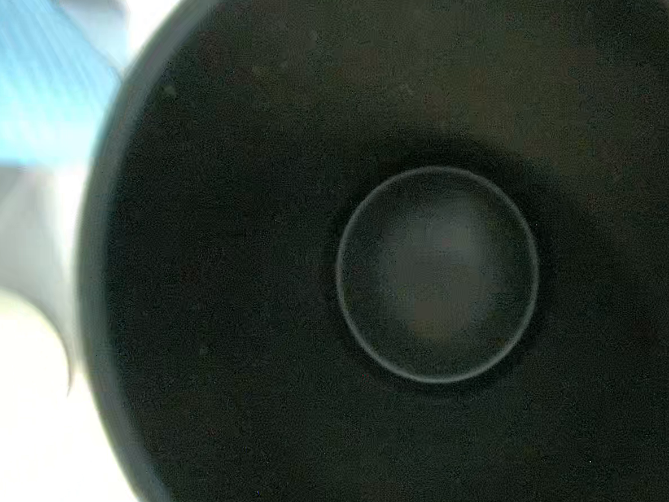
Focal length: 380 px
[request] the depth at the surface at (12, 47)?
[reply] Somewhere near 15.7 centimetres.
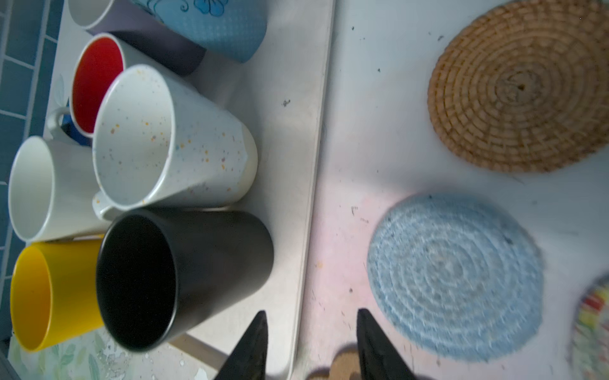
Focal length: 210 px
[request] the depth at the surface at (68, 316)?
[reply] Somewhere near 17.2 centimetres.
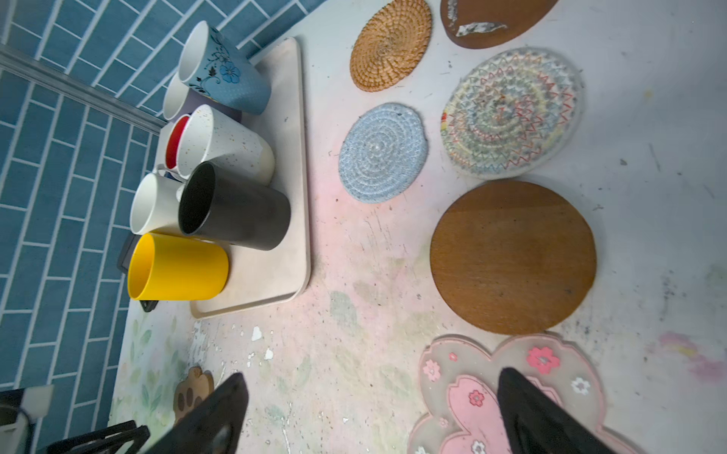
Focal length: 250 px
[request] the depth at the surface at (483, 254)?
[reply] Somewhere near 20.4 centimetres.
